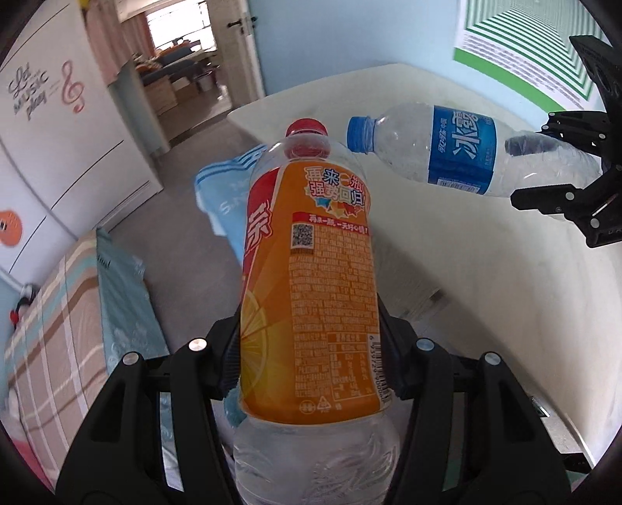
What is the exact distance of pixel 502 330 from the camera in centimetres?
17.0

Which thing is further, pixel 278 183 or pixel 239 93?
pixel 239 93

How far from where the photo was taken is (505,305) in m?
0.18

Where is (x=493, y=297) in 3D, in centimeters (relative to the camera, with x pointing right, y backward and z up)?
(18.5, -18.9, -5.5)

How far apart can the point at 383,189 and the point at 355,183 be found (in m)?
0.18

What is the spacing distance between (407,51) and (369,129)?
32.23 inches

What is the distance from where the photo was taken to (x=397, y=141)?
5.30 inches

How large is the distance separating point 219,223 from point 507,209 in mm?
725

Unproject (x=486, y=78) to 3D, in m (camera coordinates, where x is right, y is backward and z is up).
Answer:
(0.531, -0.447, 0.507)

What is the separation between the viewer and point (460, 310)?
0.19 meters

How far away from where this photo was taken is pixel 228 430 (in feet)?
2.25

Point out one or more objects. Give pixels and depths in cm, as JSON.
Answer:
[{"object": "empty orange-labelled bottle", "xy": [311, 280], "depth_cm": 8.2}]

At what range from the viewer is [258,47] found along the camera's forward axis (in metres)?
1.20

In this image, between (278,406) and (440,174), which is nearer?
(278,406)

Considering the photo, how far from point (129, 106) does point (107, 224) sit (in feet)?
3.13

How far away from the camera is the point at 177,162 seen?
1673 mm

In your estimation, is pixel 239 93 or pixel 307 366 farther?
pixel 239 93

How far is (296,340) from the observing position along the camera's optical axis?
0.07 m
